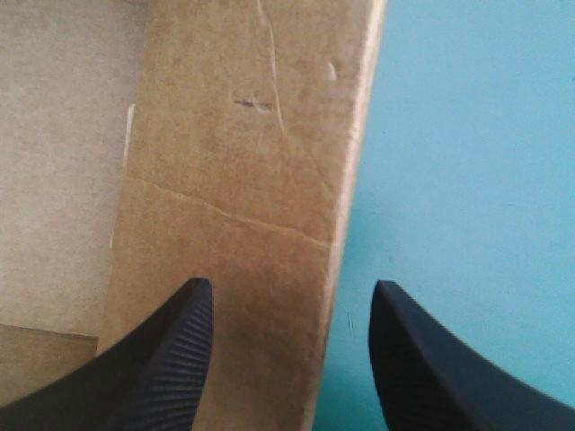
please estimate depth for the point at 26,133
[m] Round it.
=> 0.21 metres
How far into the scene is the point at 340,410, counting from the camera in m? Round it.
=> 0.22 metres
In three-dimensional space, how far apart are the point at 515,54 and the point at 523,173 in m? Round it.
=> 0.06 metres
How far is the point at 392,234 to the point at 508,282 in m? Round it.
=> 0.06 metres
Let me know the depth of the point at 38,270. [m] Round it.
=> 0.21 metres
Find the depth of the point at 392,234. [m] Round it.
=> 0.22 metres
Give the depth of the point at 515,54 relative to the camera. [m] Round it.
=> 0.21 metres
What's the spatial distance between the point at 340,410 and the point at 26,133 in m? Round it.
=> 0.20 metres
